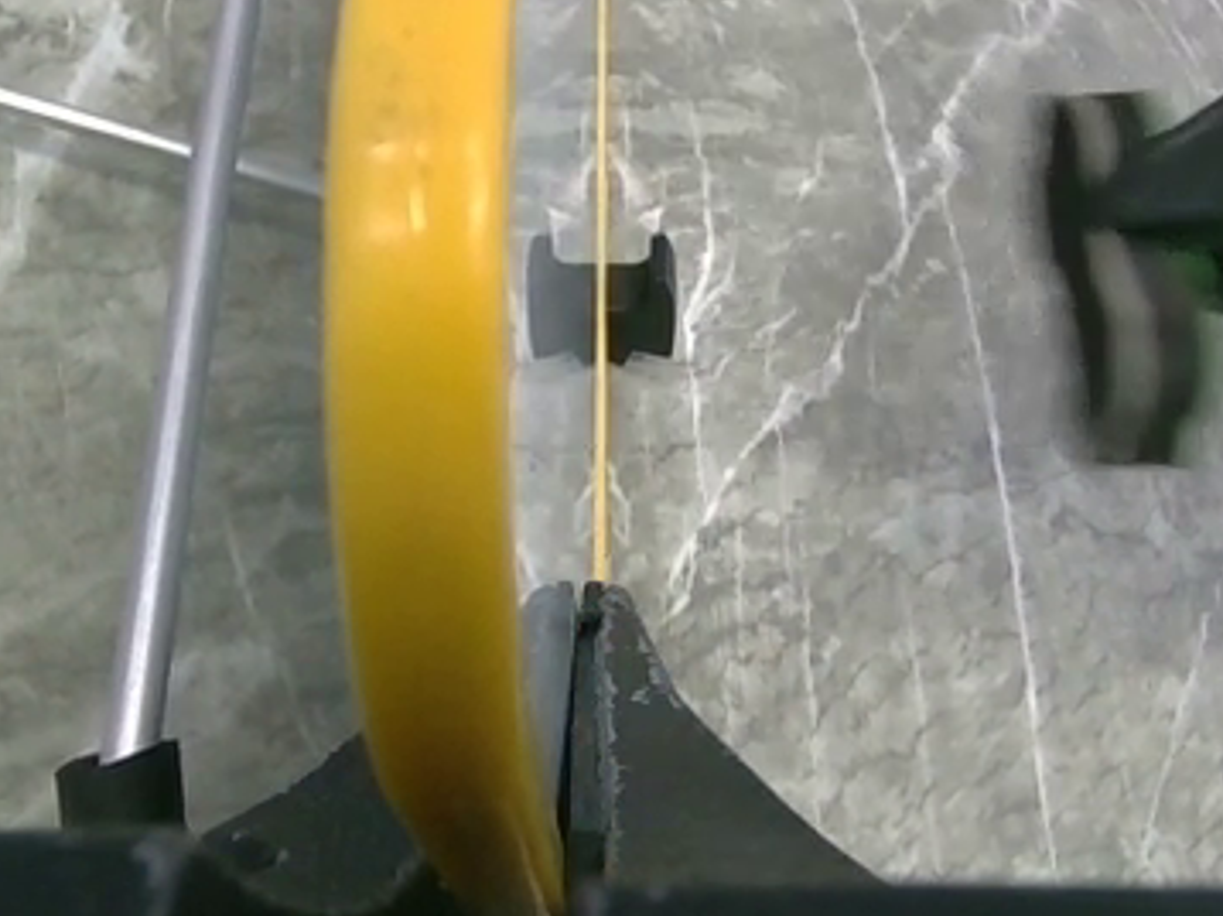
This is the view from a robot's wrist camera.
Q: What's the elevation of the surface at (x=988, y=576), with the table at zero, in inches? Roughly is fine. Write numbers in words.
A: Zero inches
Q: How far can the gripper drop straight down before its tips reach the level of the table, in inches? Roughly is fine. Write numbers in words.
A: Four inches
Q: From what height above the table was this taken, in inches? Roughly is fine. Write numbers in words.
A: Nine inches
